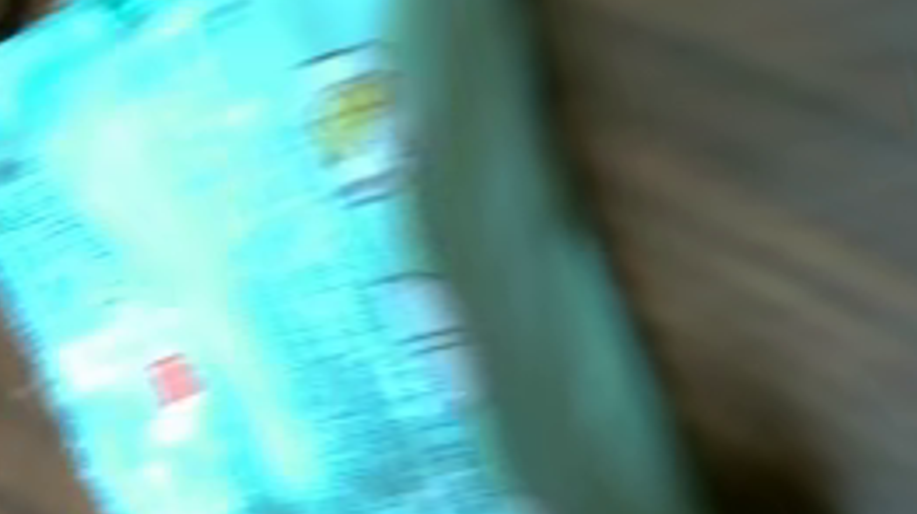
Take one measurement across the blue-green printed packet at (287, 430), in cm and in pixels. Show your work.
Physical size ≈ 6.3 cm
Edge pixels: (99, 494), (624, 318)
Size in pixels = √((624 - 99)² + (494 - 318)²) = 554 px
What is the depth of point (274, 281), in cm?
10.7
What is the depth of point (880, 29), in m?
0.099
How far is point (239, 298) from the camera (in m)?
0.111
